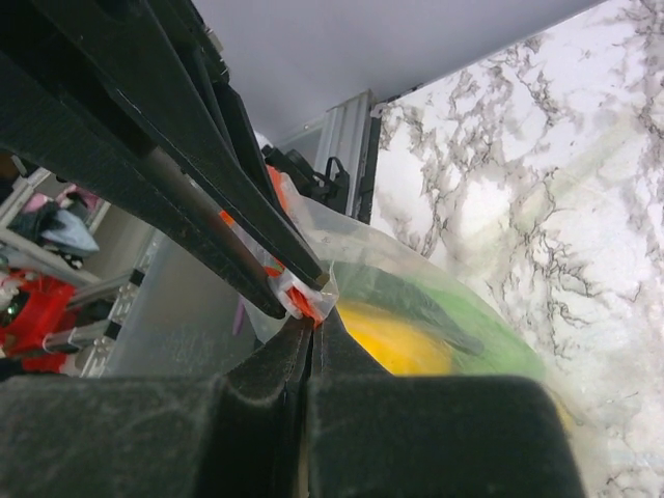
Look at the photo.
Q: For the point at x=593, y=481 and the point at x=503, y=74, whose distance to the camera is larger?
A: point at x=503, y=74
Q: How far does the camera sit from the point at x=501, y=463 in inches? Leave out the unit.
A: 1.2
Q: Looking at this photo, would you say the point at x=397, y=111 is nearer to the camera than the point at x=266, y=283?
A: No.
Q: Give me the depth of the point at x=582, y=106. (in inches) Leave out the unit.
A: 16.9
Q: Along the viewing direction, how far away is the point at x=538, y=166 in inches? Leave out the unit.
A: 16.6
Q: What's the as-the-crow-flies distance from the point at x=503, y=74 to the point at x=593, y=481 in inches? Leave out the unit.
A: 18.6
